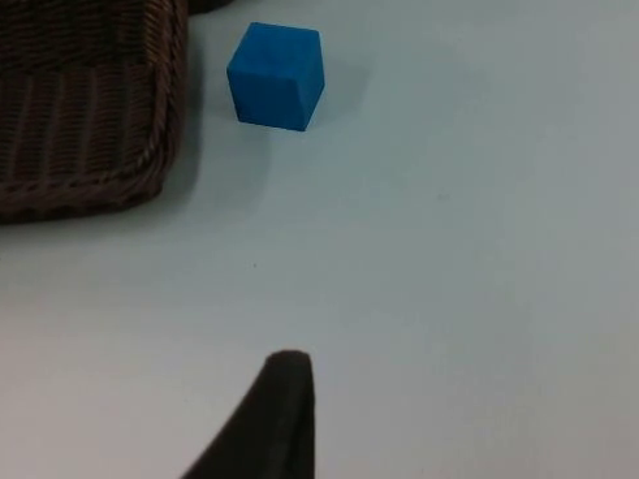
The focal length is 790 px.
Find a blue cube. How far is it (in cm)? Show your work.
Position in the image: (276, 76)
Edges: (269, 127), (282, 26)
Span in pixels = √((282 − 269)² + (127 − 26)²) = 102 px
Real span ≈ 6.8 cm
Distance from the camera = focal length × real span / span in pixels = 790 × 6.8 / 102 = 52.7 cm
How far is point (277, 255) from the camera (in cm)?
47.3
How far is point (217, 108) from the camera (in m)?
0.558
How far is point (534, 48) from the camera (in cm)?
57.5
